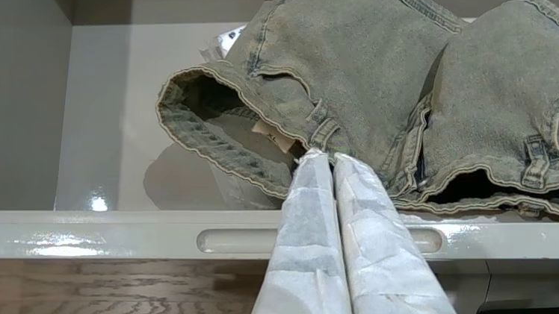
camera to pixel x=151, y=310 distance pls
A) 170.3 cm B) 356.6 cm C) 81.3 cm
C) 81.3 cm

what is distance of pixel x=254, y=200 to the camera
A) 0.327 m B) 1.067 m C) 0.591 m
A) 0.327 m

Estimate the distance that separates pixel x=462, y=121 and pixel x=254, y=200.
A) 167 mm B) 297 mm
A) 167 mm

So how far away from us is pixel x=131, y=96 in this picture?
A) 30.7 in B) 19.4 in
B) 19.4 in

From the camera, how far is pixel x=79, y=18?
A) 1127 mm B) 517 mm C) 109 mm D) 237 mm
B) 517 mm

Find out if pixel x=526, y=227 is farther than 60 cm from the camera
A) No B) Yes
A) No

